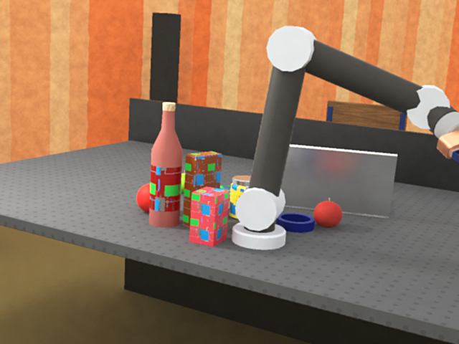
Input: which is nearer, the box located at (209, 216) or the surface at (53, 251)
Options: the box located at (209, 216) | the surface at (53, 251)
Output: the box located at (209, 216)
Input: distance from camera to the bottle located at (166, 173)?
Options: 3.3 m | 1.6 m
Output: 1.6 m
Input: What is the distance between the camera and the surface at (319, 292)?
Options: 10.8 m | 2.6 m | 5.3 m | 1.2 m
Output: 1.2 m
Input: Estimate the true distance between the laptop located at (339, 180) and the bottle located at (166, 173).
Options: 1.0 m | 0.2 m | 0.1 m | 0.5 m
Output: 0.5 m
